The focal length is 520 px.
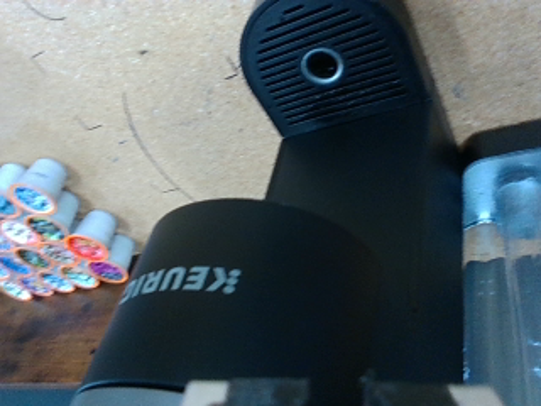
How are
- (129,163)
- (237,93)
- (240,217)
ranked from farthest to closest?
(129,163), (237,93), (240,217)

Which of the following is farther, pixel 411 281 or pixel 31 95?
pixel 31 95

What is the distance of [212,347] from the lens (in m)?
0.169

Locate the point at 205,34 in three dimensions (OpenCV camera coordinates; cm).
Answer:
(-5.6, -12.6, 39.1)

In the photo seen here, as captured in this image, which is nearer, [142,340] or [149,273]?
[142,340]

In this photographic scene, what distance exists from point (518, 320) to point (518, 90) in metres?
0.160

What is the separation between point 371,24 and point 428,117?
0.240 ft

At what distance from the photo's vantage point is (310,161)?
1.235ft

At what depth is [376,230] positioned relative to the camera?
305mm

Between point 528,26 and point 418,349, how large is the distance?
22.2 centimetres

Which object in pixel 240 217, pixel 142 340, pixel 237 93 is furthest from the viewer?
pixel 237 93

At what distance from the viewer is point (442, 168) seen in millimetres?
354

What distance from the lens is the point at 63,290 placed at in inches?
27.51

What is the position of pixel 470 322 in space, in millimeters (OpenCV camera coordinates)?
(132, 83, 359)

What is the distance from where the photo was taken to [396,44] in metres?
0.329

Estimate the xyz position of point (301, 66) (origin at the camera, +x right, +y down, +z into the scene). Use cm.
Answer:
(1.6, -9.4, 35.8)

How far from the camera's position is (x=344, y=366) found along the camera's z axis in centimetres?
18.3

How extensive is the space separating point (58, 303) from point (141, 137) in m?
0.328

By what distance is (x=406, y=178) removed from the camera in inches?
12.62

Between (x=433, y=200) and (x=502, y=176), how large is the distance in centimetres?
10.0

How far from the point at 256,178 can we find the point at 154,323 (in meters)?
0.335

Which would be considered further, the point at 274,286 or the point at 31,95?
the point at 31,95

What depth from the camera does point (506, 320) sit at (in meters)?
0.348
